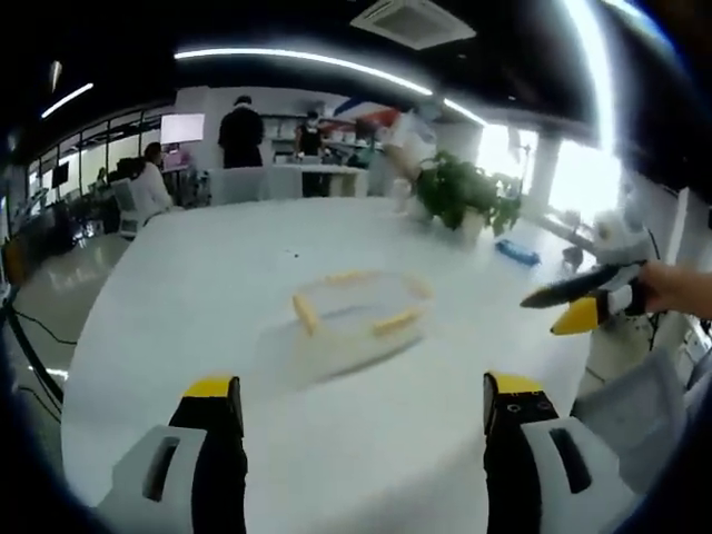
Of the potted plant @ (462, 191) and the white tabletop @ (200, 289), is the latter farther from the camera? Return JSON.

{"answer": false}

